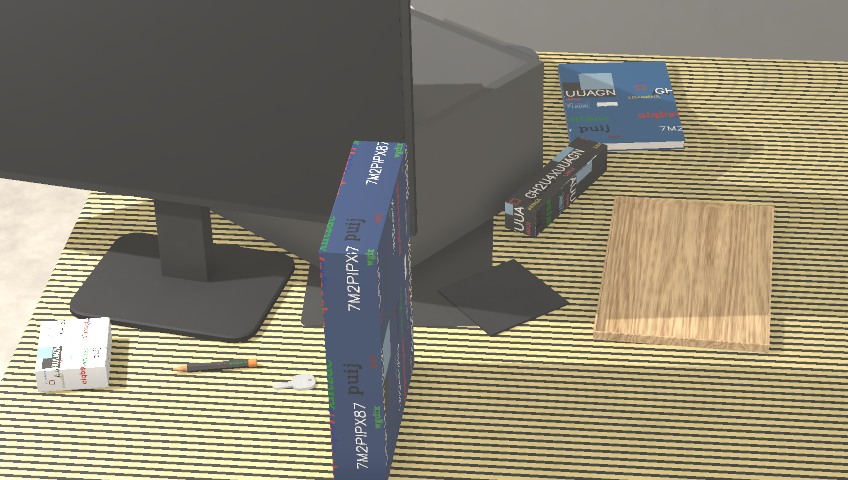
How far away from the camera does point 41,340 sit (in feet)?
6.961

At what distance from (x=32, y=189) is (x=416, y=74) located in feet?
5.751

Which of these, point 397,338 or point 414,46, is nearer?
point 397,338

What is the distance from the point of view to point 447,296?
7.272ft

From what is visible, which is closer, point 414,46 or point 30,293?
point 414,46

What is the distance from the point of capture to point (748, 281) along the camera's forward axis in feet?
7.305

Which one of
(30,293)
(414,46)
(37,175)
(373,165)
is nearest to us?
(373,165)

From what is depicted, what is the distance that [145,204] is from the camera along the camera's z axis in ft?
7.864

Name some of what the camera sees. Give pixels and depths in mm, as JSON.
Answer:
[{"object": "tray", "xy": [687, 274], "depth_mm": 2241}, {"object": "pencil", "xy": [217, 365], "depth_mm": 2113}]

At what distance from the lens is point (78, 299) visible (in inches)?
87.26

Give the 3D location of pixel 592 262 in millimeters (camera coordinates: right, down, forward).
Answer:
(192, 26, 2271)

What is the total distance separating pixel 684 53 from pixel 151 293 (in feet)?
2.932

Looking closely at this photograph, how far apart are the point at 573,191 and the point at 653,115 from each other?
0.702ft

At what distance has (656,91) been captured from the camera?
8.439ft

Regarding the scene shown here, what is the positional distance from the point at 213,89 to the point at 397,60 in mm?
211

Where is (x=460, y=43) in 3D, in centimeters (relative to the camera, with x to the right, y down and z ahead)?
(4.4, -23.4, 238.2)

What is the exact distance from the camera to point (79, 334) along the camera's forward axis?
2.129 metres

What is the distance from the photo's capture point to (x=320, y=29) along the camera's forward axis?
2.003 metres
